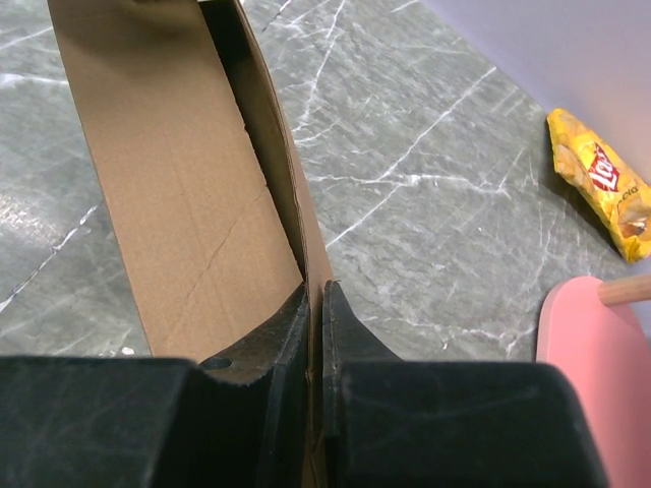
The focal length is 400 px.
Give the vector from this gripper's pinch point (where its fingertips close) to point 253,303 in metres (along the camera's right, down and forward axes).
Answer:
(-0.025, 0.005, 0.004)

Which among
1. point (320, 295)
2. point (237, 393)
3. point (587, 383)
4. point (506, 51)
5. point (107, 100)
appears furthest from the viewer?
point (506, 51)

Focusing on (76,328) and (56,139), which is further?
(56,139)

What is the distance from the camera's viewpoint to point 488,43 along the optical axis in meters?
0.582

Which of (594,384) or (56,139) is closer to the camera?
(56,139)

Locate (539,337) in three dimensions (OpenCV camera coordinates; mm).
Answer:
(233, 107, 447)

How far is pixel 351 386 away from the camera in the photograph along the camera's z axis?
33mm

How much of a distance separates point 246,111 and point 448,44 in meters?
0.472

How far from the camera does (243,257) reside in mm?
157

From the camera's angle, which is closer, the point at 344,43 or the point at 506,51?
the point at 344,43

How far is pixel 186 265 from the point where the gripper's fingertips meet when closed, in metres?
0.051

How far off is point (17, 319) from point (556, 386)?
1.112 feet

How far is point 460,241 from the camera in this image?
460 mm

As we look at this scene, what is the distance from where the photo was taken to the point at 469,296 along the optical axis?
44.2 cm

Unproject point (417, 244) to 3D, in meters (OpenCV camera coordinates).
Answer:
(0.091, 0.003, 0.433)

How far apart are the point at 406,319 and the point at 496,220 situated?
0.193 metres

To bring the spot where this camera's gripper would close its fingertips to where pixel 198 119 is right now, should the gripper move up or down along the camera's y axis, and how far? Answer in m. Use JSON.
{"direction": "up", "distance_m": 0.070}

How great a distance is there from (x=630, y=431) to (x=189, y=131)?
544mm

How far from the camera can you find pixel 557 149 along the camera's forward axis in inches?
20.58

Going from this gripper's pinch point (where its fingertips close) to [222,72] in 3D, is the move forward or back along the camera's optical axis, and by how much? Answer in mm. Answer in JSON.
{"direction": "forward", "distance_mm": 29}

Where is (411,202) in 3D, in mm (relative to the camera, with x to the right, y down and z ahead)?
(88, -44, 447)

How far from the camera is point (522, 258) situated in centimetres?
49.4

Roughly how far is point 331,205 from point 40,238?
0.798 feet

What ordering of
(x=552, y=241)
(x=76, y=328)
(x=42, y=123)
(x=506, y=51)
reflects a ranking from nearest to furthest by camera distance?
(x=76, y=328), (x=42, y=123), (x=552, y=241), (x=506, y=51)

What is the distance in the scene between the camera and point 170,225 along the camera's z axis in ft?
0.508

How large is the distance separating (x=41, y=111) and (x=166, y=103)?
0.745 ft

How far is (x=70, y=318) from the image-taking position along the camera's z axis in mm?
285
